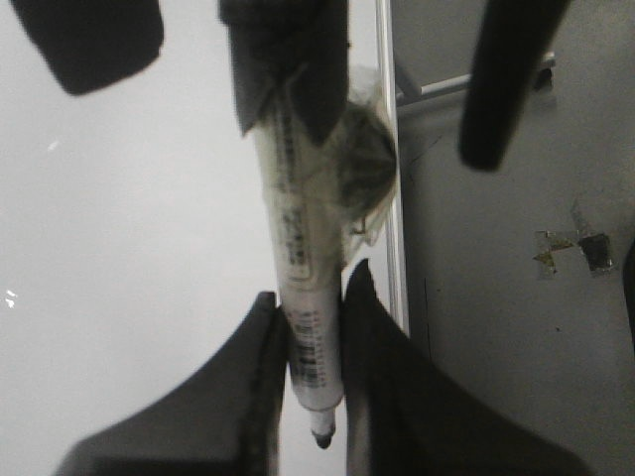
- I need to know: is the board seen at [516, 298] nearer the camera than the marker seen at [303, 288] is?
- No
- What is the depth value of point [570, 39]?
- About 118.9cm.
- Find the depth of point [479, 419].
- 6.9cm from the camera.
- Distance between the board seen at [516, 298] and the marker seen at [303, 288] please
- I'd say 107.0cm.
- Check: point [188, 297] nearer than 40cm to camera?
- Yes
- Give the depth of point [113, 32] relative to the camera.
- It's roughly 10.3cm from the lens.
